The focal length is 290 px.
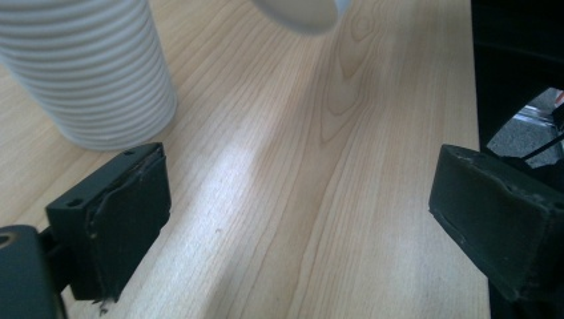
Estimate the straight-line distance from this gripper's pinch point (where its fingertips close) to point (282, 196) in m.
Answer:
0.055

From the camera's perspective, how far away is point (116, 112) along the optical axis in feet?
0.500

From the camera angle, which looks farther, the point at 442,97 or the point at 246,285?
the point at 442,97

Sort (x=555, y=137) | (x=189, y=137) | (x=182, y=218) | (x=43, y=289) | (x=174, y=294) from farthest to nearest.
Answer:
(x=555, y=137) > (x=189, y=137) > (x=182, y=218) > (x=174, y=294) > (x=43, y=289)

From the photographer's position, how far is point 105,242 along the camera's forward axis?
6.5 centimetres

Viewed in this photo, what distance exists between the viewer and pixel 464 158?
0.081 metres

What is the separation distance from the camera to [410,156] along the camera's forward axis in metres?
0.185

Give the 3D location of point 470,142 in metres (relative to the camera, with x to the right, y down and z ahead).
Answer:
(0.127, -0.011, 0.194)

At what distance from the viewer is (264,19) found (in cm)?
26.8

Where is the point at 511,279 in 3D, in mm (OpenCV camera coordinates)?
(53, 28, 66)

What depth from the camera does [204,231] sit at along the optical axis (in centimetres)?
14.7

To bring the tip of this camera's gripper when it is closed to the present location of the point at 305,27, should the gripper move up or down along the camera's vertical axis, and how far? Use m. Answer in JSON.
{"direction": "up", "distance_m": 0.074}

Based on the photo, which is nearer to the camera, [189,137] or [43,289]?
[43,289]

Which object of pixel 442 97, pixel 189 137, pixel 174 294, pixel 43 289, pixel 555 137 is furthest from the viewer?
pixel 555 137

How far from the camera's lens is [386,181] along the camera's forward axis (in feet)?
0.565

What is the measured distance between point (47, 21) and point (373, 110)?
18.4 centimetres

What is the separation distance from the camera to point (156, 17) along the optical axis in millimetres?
258

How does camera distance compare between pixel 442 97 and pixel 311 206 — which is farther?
pixel 442 97

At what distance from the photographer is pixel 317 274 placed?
0.139 metres

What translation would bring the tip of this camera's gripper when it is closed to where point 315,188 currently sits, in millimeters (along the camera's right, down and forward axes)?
(10, 14, 55)

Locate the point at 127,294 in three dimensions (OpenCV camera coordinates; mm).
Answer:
(-70, 60, 128)

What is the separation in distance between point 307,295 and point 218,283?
0.137ft

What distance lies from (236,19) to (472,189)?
251mm

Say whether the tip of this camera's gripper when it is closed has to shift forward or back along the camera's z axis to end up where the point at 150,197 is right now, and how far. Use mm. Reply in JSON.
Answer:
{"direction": "back", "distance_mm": 30}

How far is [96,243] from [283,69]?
192 mm

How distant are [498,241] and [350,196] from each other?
96 mm

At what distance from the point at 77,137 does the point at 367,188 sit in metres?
0.169
